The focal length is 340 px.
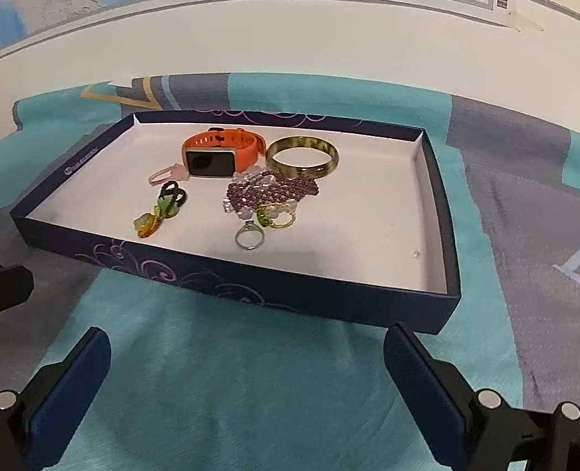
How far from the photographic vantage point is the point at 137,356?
0.493ft

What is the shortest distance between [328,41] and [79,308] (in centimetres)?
34.5

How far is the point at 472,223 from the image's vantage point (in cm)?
22.5

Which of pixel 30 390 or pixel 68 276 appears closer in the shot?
pixel 30 390

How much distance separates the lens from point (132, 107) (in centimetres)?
40.4

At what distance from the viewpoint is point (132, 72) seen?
388 millimetres

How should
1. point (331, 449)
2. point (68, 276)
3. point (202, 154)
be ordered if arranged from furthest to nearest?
point (202, 154), point (68, 276), point (331, 449)

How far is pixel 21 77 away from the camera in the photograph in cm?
41.8

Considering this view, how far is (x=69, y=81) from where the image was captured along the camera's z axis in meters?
0.411

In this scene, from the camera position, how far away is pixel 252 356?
0.505ft

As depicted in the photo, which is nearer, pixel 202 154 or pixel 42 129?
pixel 202 154

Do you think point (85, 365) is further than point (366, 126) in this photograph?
No

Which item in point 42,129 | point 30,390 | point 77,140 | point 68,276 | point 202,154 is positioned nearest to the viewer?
point 30,390

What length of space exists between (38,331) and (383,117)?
36.4 centimetres

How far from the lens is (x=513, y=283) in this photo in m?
0.183

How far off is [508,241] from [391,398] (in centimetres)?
15.2

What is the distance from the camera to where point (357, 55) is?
32.7 centimetres

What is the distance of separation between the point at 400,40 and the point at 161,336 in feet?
1.157

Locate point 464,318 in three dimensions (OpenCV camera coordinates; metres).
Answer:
(0.099, 0.045, 0.167)

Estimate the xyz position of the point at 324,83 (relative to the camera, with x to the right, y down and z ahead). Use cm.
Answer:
(4.2, -16.6, 34.4)

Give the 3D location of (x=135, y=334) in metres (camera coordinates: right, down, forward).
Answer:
(-0.080, 0.053, 0.160)

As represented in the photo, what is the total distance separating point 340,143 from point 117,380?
0.256m

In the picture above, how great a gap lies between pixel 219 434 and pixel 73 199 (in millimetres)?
232
